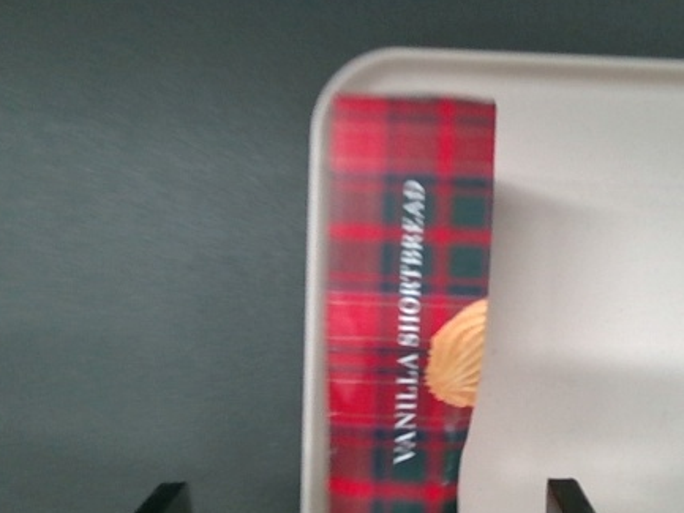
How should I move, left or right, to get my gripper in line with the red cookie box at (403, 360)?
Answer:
Right
